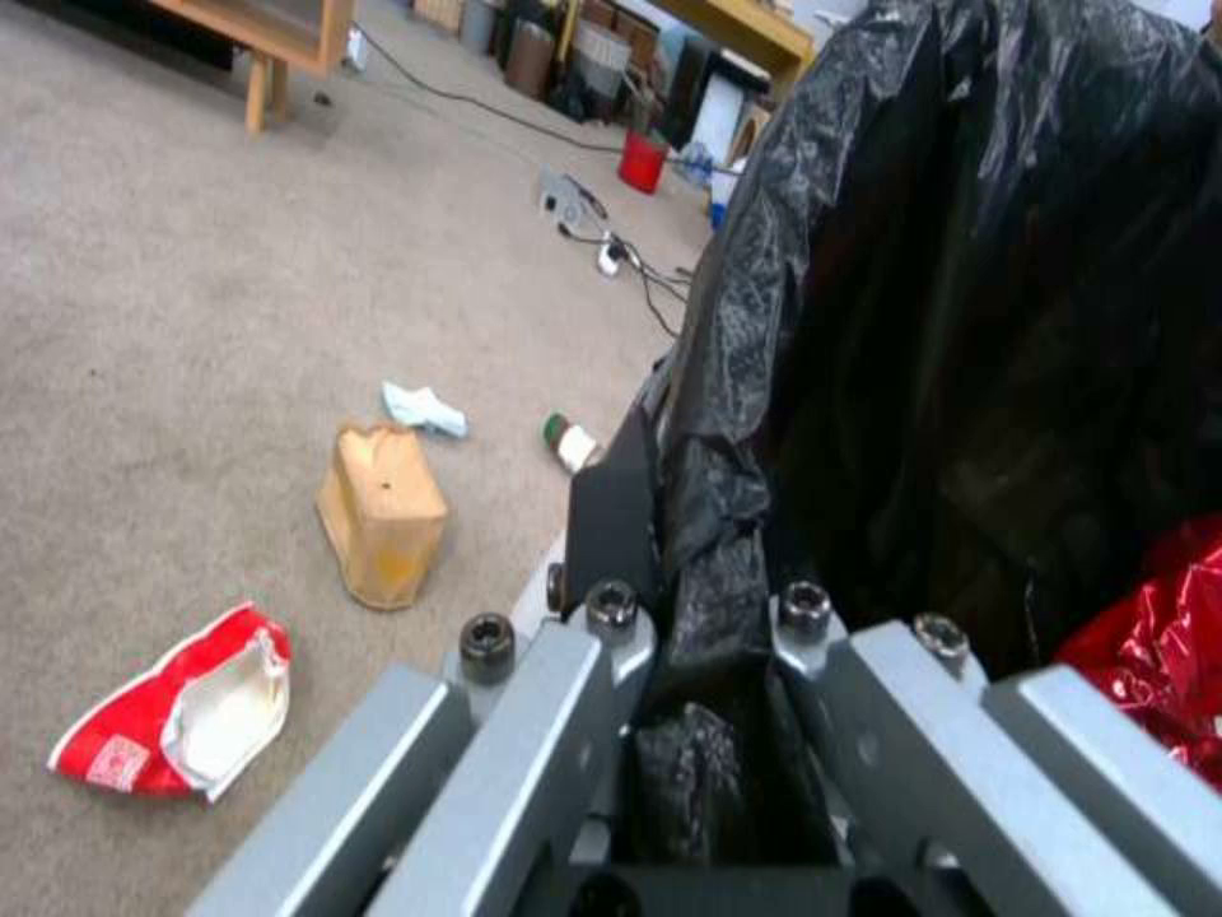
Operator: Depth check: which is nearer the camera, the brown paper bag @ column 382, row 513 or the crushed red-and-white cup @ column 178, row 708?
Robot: the crushed red-and-white cup
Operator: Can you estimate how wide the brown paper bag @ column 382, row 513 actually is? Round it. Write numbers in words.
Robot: thirteen centimetres
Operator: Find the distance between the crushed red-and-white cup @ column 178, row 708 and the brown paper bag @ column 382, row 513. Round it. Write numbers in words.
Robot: twenty-three centimetres
